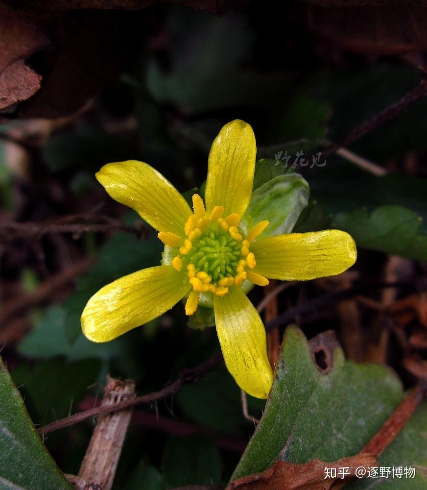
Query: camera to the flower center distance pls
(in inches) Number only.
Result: 1.7
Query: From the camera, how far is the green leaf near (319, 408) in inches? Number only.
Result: 1.8
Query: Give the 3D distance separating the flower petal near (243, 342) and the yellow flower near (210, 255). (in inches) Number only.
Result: 0.2
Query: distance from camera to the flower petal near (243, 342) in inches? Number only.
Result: 1.7
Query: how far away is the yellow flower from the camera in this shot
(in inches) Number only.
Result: 1.7
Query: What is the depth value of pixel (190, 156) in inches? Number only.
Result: 2.5
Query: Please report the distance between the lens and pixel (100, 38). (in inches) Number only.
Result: 2.0
